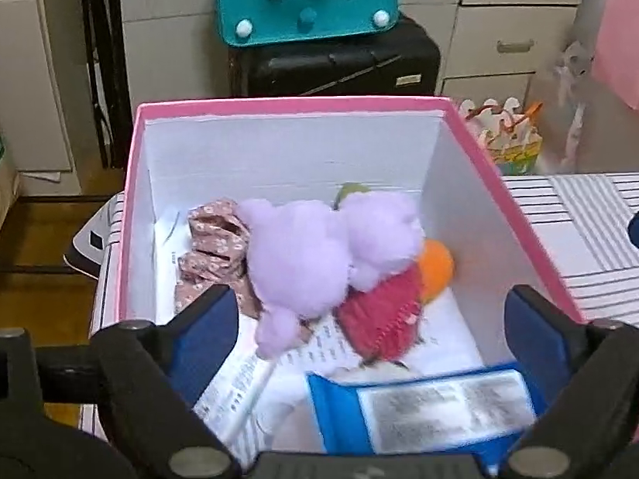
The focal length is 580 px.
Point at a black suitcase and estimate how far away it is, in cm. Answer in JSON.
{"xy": [336, 63], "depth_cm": 92.9}
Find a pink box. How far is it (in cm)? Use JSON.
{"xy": [479, 152], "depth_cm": 34.3}
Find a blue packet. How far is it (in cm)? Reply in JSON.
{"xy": [421, 411], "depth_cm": 22.4}
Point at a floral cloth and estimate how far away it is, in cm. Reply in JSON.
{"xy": [212, 237], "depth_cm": 34.4}
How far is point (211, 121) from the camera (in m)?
0.349
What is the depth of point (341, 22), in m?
0.926
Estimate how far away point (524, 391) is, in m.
0.253
